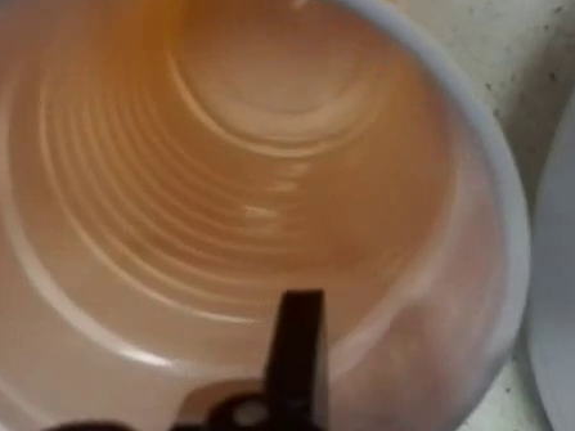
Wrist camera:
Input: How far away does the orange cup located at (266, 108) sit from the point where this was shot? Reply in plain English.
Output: Estimated at 24.2 cm.
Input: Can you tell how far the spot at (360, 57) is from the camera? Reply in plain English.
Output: It's roughly 23.4 cm from the lens.
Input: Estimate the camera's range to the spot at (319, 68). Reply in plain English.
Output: That's 23.7 cm.
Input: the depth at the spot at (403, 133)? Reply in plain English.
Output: Its depth is about 23.1 cm.
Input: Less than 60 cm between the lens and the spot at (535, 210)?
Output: yes
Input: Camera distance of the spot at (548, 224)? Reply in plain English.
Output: It's roughly 24.2 cm from the lens.
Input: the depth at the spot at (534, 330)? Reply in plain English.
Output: I'd say 25.5 cm.
